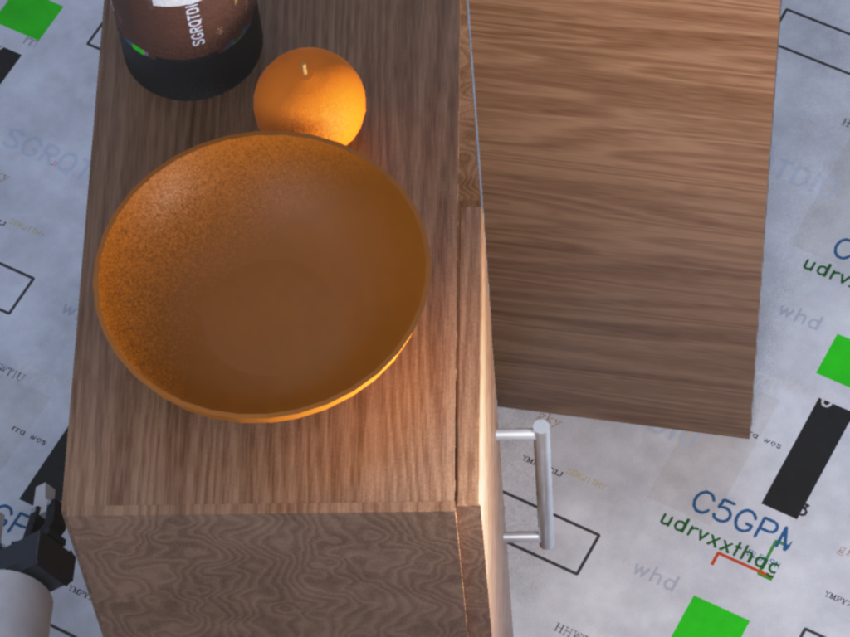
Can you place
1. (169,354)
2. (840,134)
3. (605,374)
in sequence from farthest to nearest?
(840,134) > (605,374) > (169,354)

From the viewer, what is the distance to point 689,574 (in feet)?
7.98

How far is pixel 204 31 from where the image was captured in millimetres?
1879

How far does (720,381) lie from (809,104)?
1.126 ft

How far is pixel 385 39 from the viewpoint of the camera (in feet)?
6.40

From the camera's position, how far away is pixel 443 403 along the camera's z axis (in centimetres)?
181.5

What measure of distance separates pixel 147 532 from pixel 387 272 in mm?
207

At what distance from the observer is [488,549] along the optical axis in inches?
74.54

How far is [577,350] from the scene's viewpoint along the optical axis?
2.42 m

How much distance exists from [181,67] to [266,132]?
8.7 cm

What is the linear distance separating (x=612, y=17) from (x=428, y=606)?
41.8 cm

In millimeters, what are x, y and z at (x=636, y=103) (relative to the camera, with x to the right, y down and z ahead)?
(143, -146, 2117)

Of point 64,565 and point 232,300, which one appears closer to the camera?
point 232,300

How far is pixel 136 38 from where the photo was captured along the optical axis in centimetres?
189.5

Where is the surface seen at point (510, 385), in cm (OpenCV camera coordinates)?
(6.8, 5.3, 248.2)

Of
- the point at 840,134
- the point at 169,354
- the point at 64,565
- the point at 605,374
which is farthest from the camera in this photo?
the point at 840,134

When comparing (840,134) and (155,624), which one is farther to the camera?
(840,134)

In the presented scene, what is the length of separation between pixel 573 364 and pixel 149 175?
0.67 meters

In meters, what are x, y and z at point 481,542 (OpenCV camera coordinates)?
(0.033, 0.131, 1.821)

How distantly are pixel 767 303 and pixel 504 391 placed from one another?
23.6 cm

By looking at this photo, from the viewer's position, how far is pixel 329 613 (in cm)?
189.6

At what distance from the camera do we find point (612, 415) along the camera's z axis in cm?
249.4

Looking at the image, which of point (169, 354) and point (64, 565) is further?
point (64, 565)
